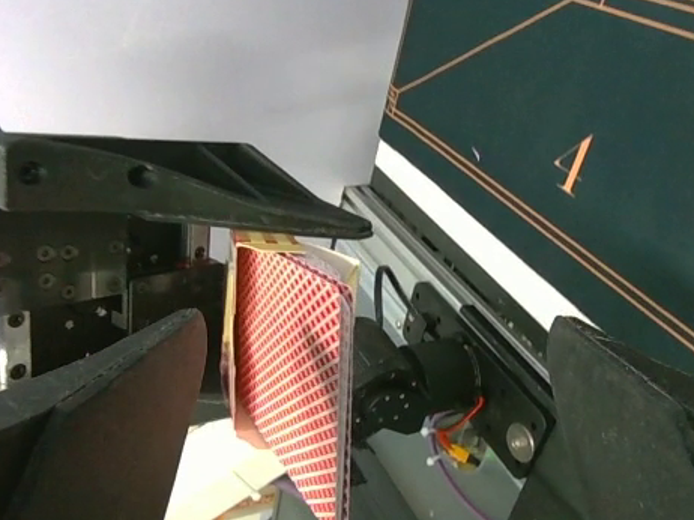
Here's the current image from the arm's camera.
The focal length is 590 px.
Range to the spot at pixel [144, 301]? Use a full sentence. The estimated depth of the spot at pixel [144, 301] from the camera is 9.6 inches.
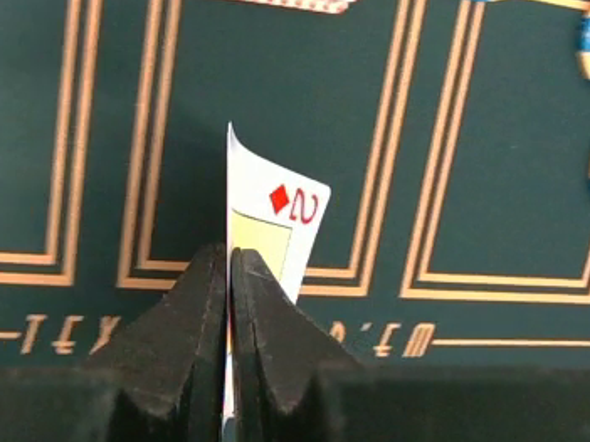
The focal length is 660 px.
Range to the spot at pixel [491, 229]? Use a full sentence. The estimated depth of the spot at pixel [491, 229] from the camera is 8.9 inches.
